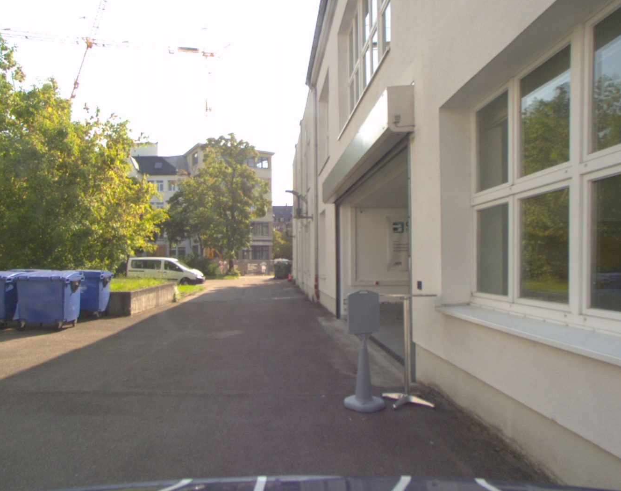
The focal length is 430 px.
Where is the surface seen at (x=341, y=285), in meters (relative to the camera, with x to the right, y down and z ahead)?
(0.78, 1.12, 11.80)

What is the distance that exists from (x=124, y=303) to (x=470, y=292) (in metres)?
9.92

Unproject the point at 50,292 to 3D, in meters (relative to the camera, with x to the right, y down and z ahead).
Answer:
(-5.81, 1.04, 8.80)

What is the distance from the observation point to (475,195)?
4667mm

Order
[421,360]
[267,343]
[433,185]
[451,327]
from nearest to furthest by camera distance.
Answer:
[451,327], [433,185], [421,360], [267,343]

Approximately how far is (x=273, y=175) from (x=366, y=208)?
66.2m

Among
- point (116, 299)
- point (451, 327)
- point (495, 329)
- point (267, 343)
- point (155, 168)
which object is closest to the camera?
point (495, 329)

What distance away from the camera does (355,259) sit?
464 inches

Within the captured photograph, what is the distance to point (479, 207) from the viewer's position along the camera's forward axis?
4.56m

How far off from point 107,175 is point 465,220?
1290 centimetres

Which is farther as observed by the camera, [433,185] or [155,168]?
[155,168]

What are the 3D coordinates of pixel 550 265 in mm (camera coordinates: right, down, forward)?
(2908, 261, 5623)

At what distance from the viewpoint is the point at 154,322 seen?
1143cm

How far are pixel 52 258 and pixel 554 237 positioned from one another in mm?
15398

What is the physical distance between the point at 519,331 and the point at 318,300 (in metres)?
12.6

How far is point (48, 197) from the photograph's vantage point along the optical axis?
13387 mm

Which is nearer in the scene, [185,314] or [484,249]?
[484,249]

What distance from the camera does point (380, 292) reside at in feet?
38.9

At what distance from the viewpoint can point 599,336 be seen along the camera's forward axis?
2940 millimetres

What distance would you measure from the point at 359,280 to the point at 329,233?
198 centimetres

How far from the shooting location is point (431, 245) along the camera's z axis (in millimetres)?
4885

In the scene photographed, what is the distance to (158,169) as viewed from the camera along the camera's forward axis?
73630mm

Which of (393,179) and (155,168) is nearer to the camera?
(393,179)
